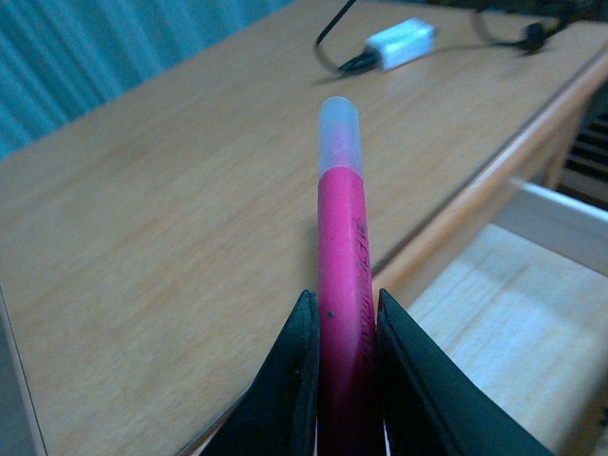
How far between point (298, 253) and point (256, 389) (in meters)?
0.140

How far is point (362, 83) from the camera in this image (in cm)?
31.6

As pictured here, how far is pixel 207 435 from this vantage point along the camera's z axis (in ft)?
0.510

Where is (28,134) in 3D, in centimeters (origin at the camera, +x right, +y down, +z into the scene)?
(-54.2, -19.4, 73.7)

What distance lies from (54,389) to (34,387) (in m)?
0.012

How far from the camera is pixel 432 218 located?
210 mm

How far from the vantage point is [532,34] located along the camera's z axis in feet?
0.897

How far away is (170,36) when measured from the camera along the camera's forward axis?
823 mm

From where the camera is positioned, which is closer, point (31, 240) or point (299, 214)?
point (299, 214)

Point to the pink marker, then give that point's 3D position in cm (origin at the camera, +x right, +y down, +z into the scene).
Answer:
[342,237], at (1.1, 0.1, 10.9)

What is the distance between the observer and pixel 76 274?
9.15 inches

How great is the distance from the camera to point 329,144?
0.464ft

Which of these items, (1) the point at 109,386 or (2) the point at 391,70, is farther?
(2) the point at 391,70

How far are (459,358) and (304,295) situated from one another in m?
0.301

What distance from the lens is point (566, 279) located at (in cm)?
36.3

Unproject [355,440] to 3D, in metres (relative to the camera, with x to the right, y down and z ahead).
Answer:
(0.011, 0.043, 0.078)

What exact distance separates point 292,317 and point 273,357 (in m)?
0.014

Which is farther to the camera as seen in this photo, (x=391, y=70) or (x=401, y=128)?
(x=391, y=70)
